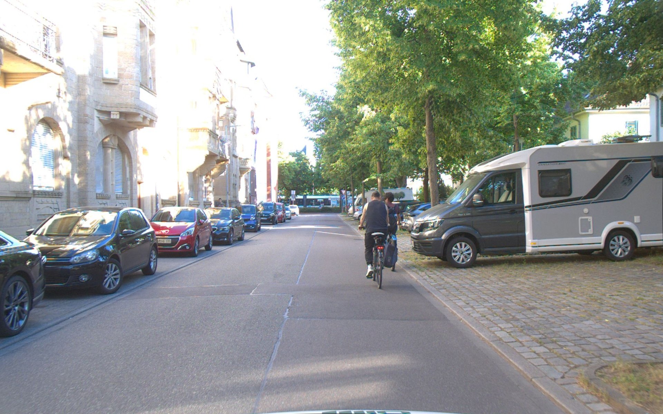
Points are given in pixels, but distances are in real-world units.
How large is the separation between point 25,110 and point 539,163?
38.8ft

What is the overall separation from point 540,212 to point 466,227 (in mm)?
1734

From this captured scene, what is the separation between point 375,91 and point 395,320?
901cm

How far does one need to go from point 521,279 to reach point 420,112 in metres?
9.08

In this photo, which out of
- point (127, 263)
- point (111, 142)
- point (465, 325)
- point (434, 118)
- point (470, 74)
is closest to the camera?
point (465, 325)

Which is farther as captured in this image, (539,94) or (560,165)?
(539,94)

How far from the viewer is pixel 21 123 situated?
13.0 m

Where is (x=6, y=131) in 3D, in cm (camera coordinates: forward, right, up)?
(1284, -762, 158)

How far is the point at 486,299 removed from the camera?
8.79 meters

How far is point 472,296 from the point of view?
9072 mm

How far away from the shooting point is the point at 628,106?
11.1m

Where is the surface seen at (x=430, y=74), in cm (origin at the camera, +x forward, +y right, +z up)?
(1457, 245, 322)

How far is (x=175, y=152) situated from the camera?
28.5 m

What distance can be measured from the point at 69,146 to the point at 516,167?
12735 millimetres

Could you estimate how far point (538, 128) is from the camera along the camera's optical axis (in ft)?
89.2

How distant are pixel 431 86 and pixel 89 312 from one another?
30.1 ft

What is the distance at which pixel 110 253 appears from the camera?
389 inches

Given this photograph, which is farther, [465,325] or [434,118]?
[434,118]

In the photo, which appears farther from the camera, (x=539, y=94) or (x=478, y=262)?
(x=539, y=94)

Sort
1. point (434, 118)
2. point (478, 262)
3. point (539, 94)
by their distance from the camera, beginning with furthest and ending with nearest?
point (539, 94) → point (434, 118) → point (478, 262)

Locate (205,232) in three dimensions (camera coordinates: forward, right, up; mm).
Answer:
(18172, -4286, -900)

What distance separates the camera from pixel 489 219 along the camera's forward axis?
1280 centimetres

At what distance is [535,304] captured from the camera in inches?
326
